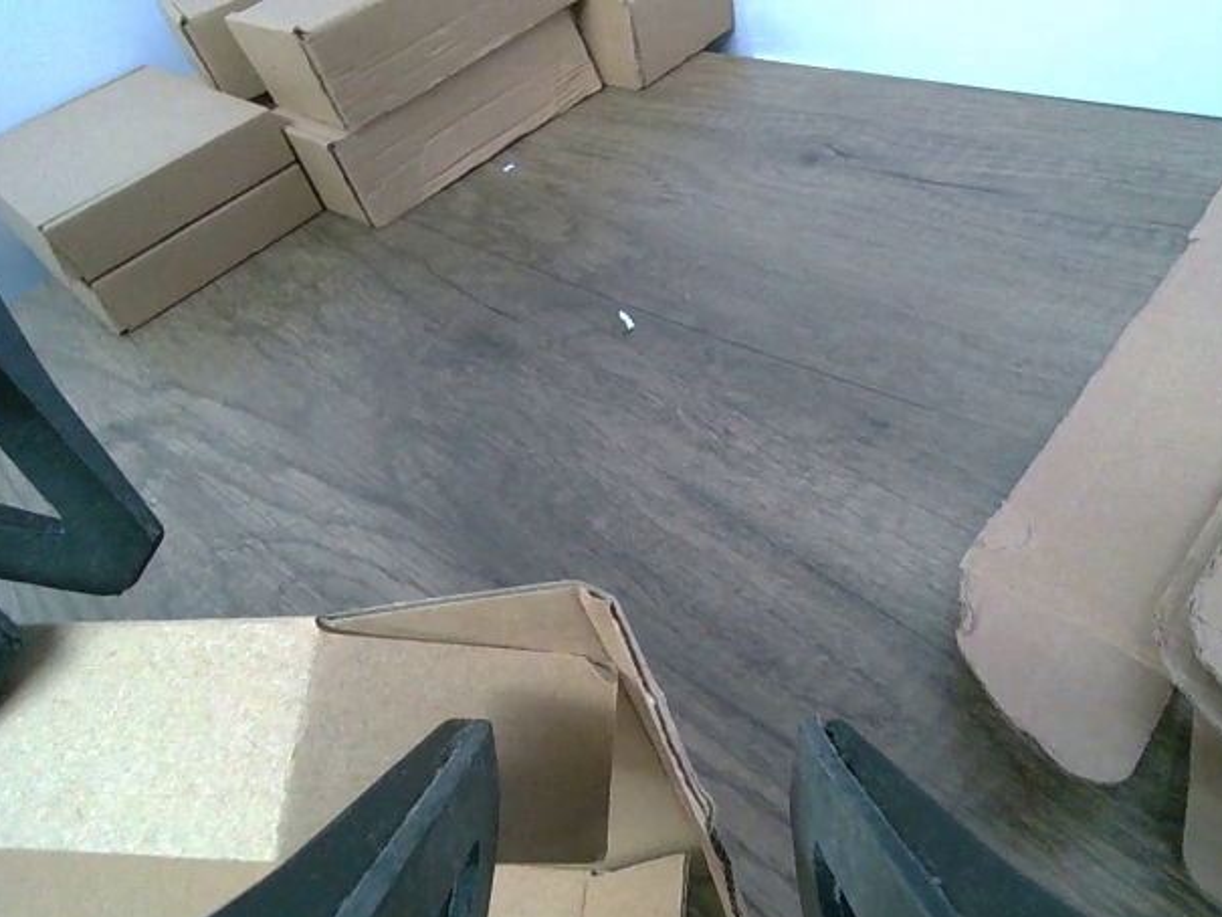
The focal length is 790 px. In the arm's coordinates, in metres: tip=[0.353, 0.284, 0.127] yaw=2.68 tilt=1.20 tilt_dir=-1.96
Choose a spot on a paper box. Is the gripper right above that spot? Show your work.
Paper box: pixel (340, 61)
Spot straight below the gripper: below the picture
Error right in the picture ≈ -0.162 m
Error up in the picture ≈ 0.390 m
Picture right, in the arm's axes = (cos(yaw), sin(yaw)) = (cos(2.68), sin(2.68)) = (-0.895, 0.445)
Picture up, in the arm's axes = (-sin(yaw), cos(yaw)) = (-0.445, -0.895)
Move = error right * picture right + error up * picture up = -0.162 * (-0.895, 0.445) + 0.390 * (-0.445, -0.895) = (-0.029, -0.421) m
Target = tip + move = (0.353, 0.284) + (-0.029, -0.421) = (0.324, -0.137) m
Length of the move = sqrt((-0.029)^2 + (-0.421)^2) = 0.422 m
Lined up (within 0.02 m)? 0.422 >= 0.02, so no
